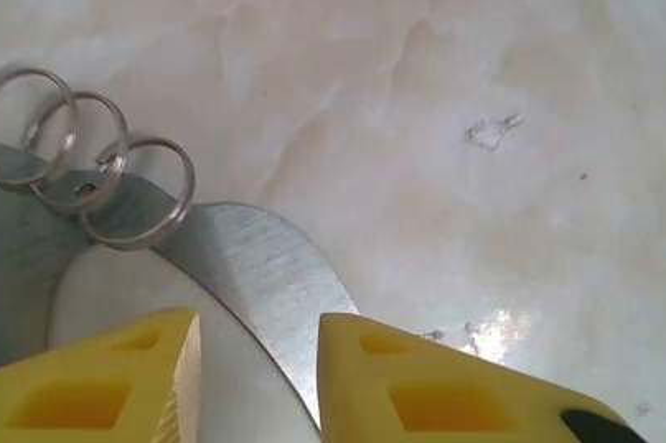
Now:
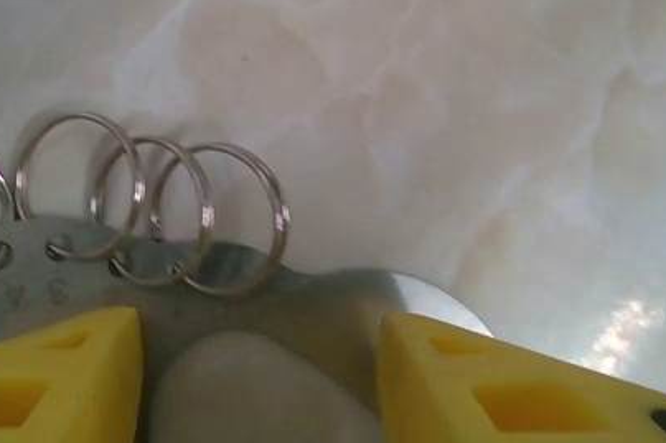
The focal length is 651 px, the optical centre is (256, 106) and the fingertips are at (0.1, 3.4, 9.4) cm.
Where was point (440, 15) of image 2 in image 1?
out of view
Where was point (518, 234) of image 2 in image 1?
[332, 133]
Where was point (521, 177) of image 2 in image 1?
[338, 90]
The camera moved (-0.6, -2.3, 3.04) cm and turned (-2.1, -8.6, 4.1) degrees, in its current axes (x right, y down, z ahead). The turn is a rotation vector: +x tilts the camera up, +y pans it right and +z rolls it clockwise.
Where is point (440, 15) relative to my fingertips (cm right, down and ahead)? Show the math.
Match in image 1: out of view, so can't triangulate
Depth ≈ 11.6 cm
Right of the camera = (x - centre x) * depth / focal length = (440 - 256) * 11.6 / 651 = 3.3 cm
Down from the camera = (y - centre y) * depth / focal length = (15 - 106) * 11.6 / 651 = -1.6 cm
Offset = (right, down, depth) - fingertips = (3.3, -1.6, 11.6) - (0.1, 3.4, 9.4) = (3.2, -5.0, 2.2) cm
Is that point where the fingertips would close? no
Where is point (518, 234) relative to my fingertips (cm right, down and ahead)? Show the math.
Match in image 1: (332, 133)
Lens distortion: small
With the camera's turn undone = (332, 133) rotated by (2.1, 8.6, -4.1) degrees = (434, 100)
Shift in y = 100 - 234 = -134 px
Pixels from centre = 100 - 106 = -6 px
Depth = (focal length * move down - pixels from centre * move ahead) / shift = (651 * (-2.3) - (-6) * 3.04) / (-134) = (-1497.3 - (-18.24)) / (-134) = -1479.06 / (-134) = 11.0 cm
Right of the camera = (x - centre x) * depth / focal length = (518 - 256) * 11.0 / 651 = 4.4 cm
Down from the camera = (y - centre y) * depth / focal length = (234 - 106) * 11.0 / 651 = 2.2 cm
Offset = (right, down, depth) - fingertips = (4.4, 2.2, 11.0) - (0.1, 3.4, 9.4) = (4.3, -1.2, 1.6) cm
Is that point where the fingertips would close? no
